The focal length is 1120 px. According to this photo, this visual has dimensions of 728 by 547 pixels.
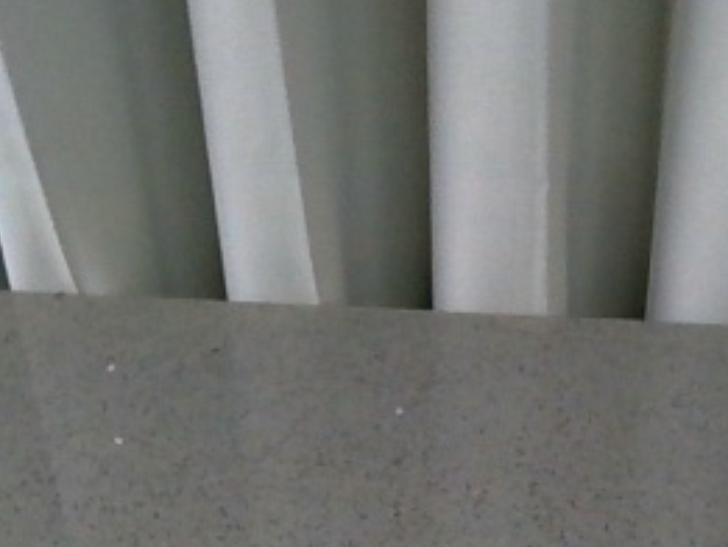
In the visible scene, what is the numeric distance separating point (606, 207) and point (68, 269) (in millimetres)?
330

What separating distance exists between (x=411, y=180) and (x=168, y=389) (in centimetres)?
19.4

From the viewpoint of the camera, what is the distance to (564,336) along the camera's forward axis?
25.81 inches

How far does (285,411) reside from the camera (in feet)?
1.93

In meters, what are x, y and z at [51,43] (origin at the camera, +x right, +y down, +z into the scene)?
(-0.167, -0.122, 0.638)

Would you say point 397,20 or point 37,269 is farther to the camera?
point 37,269

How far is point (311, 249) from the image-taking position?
2.216ft

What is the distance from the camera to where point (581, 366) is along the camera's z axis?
0.62 meters

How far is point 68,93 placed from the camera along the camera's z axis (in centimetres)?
65.6

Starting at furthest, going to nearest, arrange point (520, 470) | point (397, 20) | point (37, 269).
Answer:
point (37, 269)
point (397, 20)
point (520, 470)

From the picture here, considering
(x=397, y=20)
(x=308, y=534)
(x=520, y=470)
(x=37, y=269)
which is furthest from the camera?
(x=37, y=269)

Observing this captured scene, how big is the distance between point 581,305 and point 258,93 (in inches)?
9.23

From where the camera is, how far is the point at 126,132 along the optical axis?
69.2cm

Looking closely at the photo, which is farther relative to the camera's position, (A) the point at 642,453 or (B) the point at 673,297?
(B) the point at 673,297

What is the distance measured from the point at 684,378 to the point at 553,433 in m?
0.10

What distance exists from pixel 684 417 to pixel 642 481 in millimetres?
66

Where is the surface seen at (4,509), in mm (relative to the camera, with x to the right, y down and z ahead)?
(-165, 109, 521)

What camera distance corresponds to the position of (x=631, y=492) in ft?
1.66

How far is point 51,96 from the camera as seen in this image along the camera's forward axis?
649 millimetres

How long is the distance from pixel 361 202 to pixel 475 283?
0.280 ft

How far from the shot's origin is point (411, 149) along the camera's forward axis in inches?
26.60

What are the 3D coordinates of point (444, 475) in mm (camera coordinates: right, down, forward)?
(39, 97, 528)
